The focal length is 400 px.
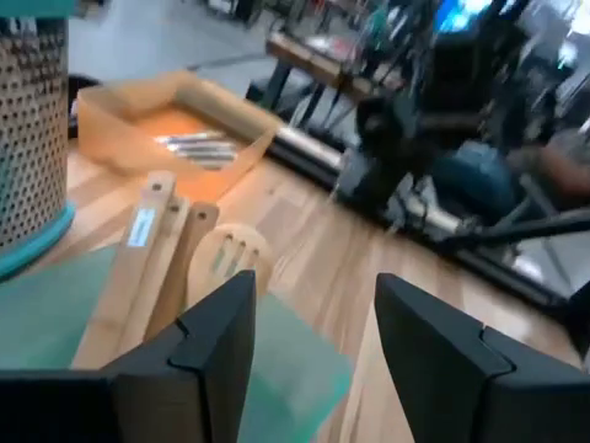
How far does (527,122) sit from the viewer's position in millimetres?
394

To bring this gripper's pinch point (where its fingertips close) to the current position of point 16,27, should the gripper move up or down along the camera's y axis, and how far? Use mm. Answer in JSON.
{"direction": "up", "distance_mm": 131}

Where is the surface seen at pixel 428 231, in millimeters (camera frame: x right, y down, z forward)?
(214, 17, 651)

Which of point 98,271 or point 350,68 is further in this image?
point 350,68

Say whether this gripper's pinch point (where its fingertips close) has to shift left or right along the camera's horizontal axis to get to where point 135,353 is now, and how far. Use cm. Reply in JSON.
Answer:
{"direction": "left", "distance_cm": 3.1}

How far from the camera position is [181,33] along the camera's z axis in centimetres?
374.4

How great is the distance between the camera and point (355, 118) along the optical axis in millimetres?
448

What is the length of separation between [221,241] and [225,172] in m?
0.244

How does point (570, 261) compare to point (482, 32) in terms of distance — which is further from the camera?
point (570, 261)

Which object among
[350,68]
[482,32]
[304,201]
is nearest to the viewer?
[482,32]

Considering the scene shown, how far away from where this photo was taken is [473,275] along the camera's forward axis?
0.639 metres

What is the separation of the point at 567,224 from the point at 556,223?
0.54 inches

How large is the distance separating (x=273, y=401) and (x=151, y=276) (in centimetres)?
13.9

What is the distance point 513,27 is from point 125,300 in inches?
18.07

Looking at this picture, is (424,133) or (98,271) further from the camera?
(424,133)

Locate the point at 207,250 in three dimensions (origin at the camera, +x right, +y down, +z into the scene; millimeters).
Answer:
(-68, 22, 304)

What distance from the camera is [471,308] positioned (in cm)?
55.3

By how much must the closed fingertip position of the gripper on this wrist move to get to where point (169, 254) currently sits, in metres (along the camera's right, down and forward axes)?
(-0.097, 0.004, 0.176)

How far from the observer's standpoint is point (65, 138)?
311 millimetres

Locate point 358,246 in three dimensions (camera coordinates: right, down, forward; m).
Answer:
(0.087, 0.035, 0.557)

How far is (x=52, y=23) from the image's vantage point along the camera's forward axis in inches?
9.62

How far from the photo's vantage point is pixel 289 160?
2.180ft

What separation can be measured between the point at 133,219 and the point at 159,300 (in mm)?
68

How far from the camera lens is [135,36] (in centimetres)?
323.5

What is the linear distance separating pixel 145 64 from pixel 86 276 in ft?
9.643

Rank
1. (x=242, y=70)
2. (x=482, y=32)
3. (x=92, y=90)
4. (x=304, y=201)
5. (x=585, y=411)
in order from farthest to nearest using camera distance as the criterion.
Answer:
(x=242, y=70) → (x=304, y=201) → (x=92, y=90) → (x=482, y=32) → (x=585, y=411)

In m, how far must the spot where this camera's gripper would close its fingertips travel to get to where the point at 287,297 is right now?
0.312
